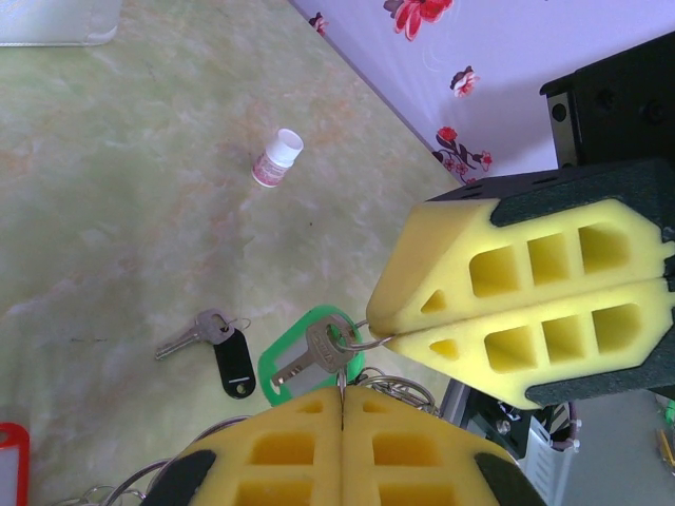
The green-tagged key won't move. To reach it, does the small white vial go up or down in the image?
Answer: down
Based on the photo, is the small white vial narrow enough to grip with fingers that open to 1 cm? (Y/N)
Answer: N
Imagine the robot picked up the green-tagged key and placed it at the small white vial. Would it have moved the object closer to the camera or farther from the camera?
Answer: farther
